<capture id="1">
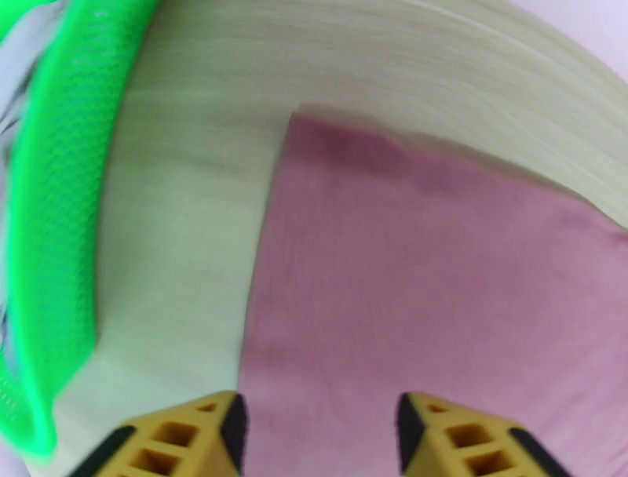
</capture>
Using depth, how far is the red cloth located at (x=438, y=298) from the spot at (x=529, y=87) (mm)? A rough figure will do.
152mm
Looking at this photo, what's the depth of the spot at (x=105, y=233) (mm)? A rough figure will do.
177mm
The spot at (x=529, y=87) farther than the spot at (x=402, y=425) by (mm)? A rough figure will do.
76mm
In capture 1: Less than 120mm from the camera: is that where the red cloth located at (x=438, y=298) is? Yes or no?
no
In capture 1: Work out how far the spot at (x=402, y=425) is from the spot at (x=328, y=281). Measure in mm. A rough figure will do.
97mm
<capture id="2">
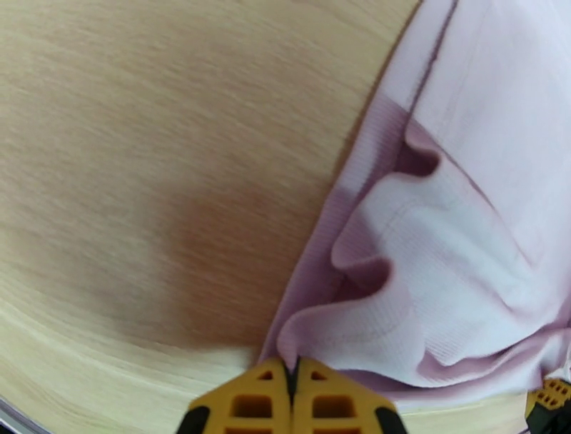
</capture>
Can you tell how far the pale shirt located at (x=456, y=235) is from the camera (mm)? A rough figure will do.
105mm
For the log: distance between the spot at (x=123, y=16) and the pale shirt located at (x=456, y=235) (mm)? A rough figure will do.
143mm
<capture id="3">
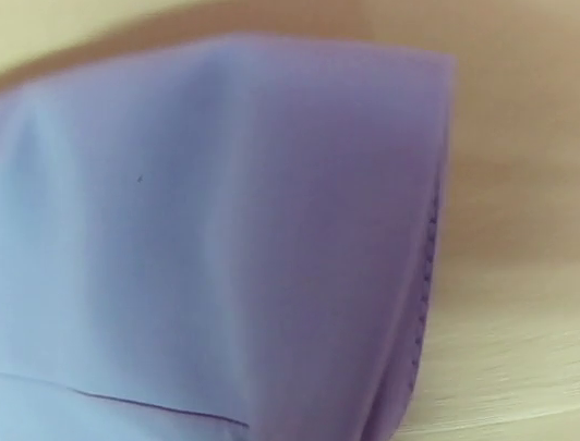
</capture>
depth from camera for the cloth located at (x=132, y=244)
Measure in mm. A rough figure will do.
132mm
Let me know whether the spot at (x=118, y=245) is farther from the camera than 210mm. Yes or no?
no
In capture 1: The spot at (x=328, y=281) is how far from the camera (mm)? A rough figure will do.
175mm
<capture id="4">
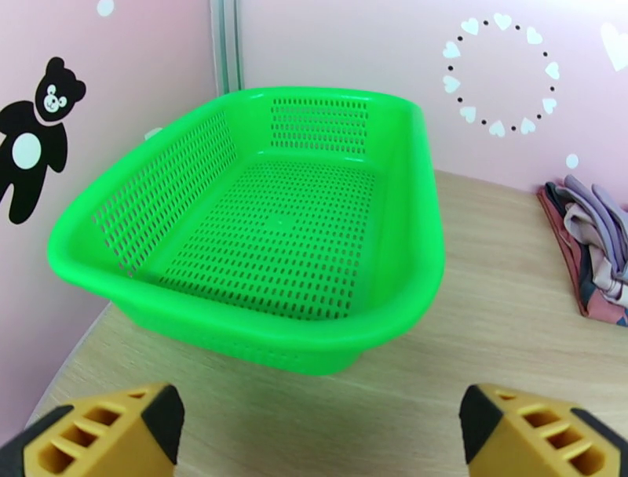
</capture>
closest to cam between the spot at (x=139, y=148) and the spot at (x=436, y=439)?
the spot at (x=436, y=439)
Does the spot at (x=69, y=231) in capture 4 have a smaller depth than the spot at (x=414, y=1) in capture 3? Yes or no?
no
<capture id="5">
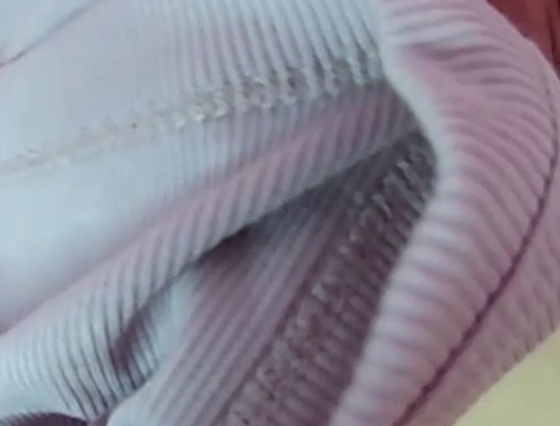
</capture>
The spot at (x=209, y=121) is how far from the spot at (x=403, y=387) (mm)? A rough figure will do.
50mm
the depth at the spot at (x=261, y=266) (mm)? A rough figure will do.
82mm
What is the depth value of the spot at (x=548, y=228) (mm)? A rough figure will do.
72mm
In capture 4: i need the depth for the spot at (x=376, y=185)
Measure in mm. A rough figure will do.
381mm
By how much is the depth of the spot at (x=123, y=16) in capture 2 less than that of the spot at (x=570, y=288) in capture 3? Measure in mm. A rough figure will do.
69mm
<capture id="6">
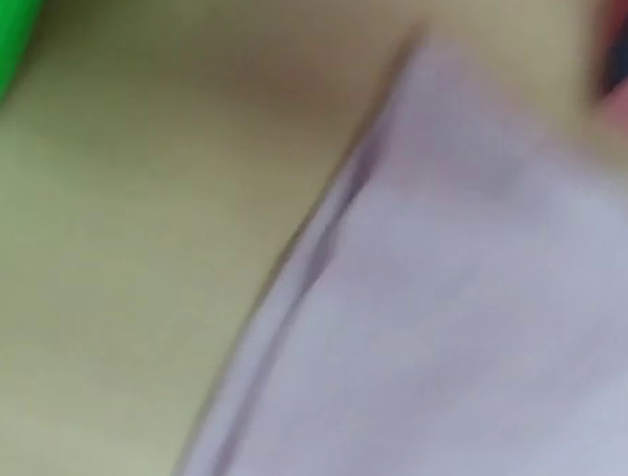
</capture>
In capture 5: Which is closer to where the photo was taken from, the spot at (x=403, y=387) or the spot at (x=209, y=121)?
the spot at (x=403, y=387)
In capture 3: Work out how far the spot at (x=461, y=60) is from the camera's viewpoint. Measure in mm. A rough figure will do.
126mm
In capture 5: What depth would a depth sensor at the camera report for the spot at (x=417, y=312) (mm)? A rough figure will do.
64mm
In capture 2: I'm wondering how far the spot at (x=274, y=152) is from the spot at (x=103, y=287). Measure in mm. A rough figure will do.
71mm
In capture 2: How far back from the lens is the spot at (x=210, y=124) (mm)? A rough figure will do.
80mm
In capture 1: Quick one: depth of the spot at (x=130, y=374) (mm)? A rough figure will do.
183mm
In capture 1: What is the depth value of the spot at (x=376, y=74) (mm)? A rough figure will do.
166mm
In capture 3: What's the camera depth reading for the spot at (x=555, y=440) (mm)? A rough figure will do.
139mm
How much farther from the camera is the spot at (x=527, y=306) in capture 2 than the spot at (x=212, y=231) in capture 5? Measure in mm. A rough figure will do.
59mm
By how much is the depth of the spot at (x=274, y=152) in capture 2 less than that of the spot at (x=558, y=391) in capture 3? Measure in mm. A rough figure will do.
50mm
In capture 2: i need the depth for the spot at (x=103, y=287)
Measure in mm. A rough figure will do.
83mm
